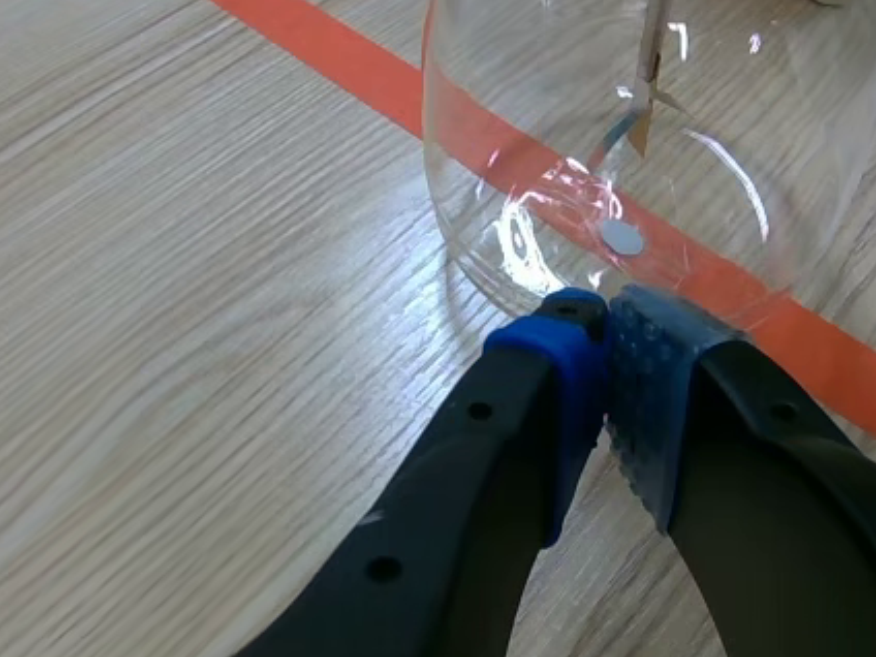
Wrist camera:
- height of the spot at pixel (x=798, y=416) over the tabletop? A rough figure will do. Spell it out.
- Eight centimetres.
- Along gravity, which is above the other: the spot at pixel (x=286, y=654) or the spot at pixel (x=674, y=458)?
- The spot at pixel (x=286, y=654).
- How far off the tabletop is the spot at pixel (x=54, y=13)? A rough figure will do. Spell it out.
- Zero centimetres.
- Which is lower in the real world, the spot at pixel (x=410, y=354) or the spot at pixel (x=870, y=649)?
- The spot at pixel (x=410, y=354).
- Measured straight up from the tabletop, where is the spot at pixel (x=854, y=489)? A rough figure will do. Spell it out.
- Nine centimetres.
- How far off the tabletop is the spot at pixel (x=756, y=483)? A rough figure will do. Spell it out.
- Eight centimetres.
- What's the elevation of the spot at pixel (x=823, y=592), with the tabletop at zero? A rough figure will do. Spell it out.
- Eight centimetres.
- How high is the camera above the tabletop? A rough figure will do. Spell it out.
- Sixteen centimetres.
